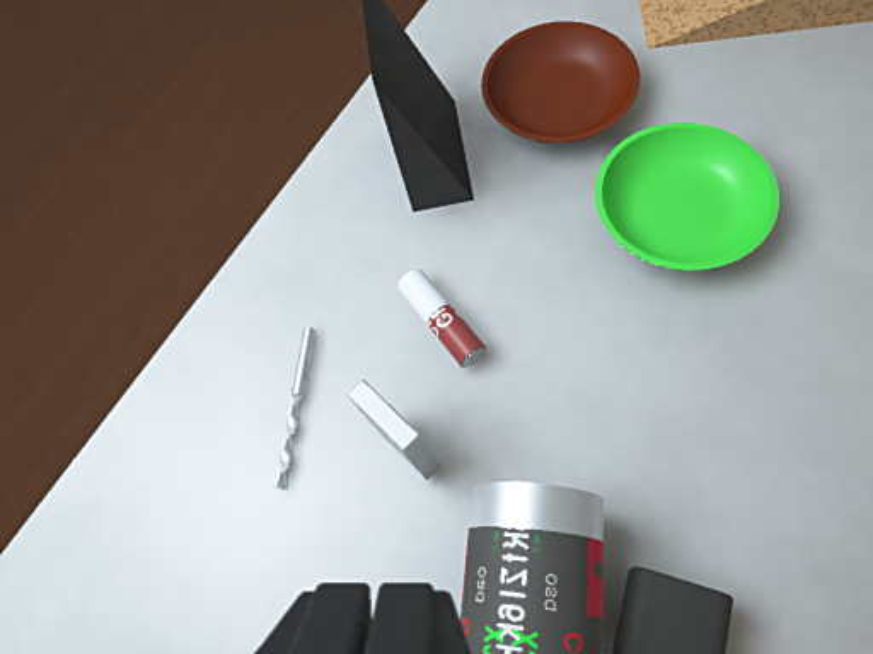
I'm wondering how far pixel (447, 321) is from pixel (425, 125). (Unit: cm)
9 cm.
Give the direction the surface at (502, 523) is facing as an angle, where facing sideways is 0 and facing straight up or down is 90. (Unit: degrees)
62 degrees.
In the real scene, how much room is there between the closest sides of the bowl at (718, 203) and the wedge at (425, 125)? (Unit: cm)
6 cm.
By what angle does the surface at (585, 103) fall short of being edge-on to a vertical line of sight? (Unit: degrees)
90 degrees.
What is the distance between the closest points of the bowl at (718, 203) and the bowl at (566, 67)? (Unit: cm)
1 cm.
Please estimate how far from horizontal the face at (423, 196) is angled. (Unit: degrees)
90 degrees.
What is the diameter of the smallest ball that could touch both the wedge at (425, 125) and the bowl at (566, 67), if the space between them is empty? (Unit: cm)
2 cm.
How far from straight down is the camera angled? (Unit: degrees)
25 degrees.
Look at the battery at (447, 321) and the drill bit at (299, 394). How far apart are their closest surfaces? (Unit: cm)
4 cm.
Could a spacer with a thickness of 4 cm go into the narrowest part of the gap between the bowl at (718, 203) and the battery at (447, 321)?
Yep.
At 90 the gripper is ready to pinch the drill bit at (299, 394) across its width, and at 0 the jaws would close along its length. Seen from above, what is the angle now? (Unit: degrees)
84 degrees.
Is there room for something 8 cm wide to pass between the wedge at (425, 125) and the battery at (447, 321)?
Nope.
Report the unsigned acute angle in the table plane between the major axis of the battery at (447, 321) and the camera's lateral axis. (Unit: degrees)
54 degrees.
